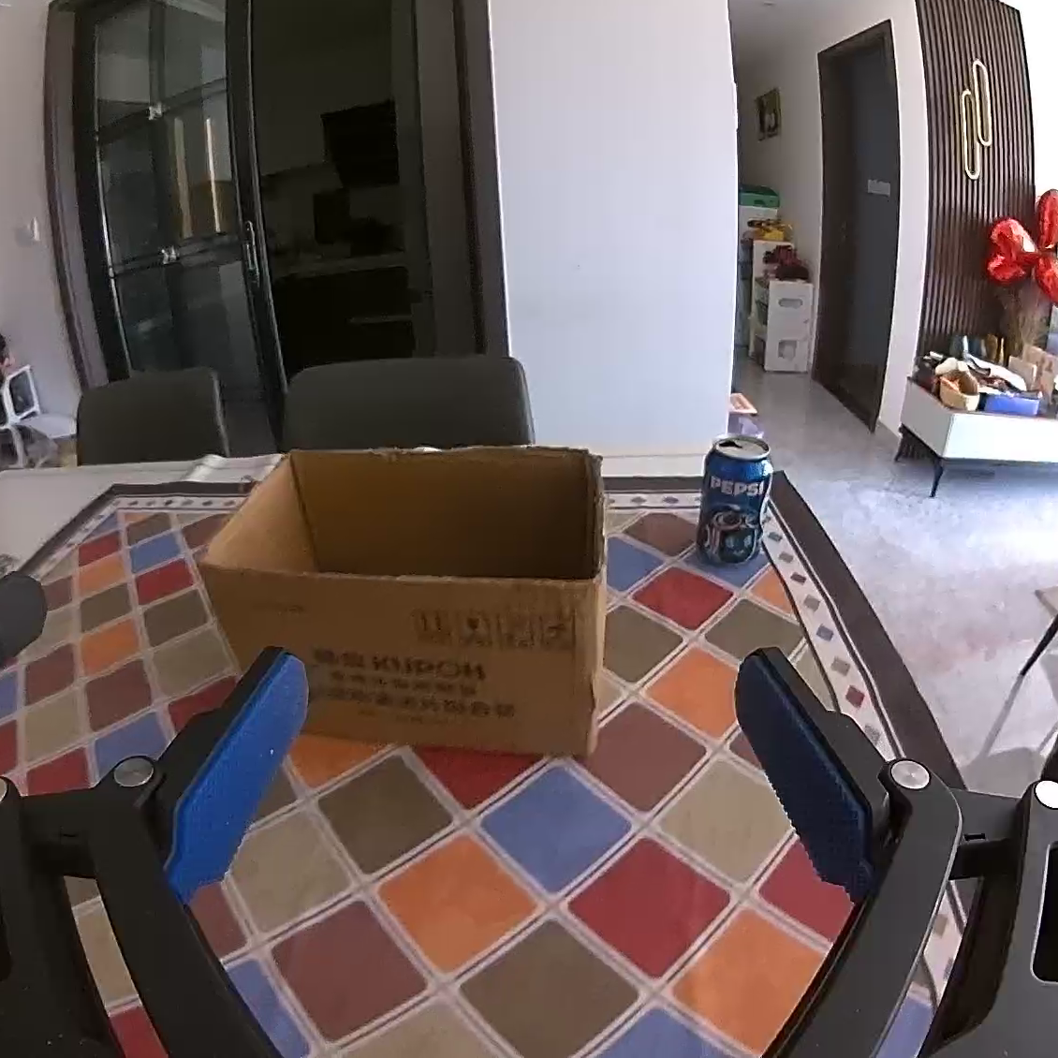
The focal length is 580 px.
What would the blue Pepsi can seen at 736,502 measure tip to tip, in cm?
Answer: 11.7 centimetres
